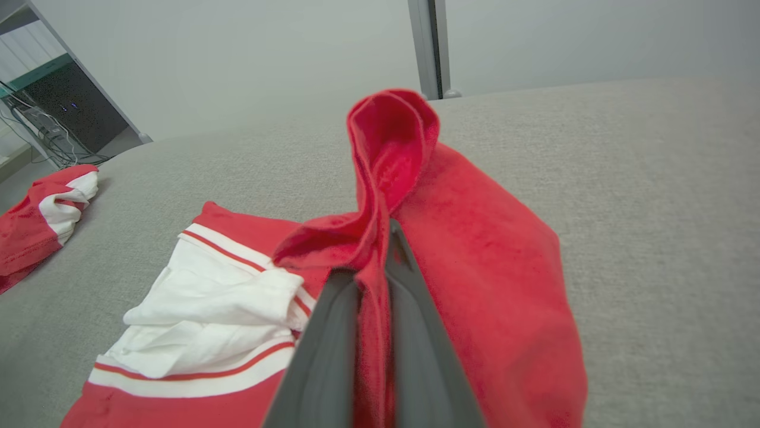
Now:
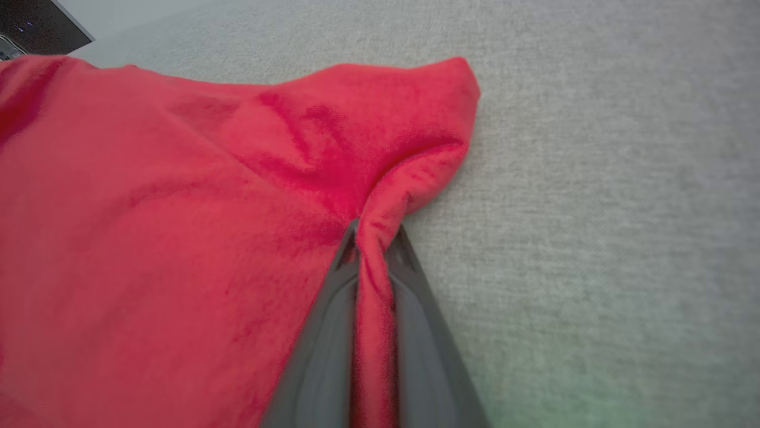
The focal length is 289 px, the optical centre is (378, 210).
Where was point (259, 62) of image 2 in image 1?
[294, 200]
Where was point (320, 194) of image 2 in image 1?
hidden
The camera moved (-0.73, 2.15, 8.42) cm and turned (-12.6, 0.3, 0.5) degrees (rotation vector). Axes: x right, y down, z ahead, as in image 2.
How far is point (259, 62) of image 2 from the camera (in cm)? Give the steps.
Match in image 1: (294, 200)
Lens distortion: small
With the camera's turn undone = (294, 200) rotated by (12.6, -0.3, -0.5) degrees = (289, 136)
Disparity in y = 136 − 62 = 74 px
Pixels from centre = 136 − 210 = -74 px
Depth = (focal length × move down − pixels from centre × move ahead) / disparity = (289 × 2.15 − (-74) × 8.42) / 74 = (621.35 − (-623.08)) / 74 = 1244.43 / 74 = 16.8 cm
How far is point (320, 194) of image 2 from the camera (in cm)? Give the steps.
Match in image 1: hidden, so can't triangulate
Estimated depth ≈ 9.9 cm
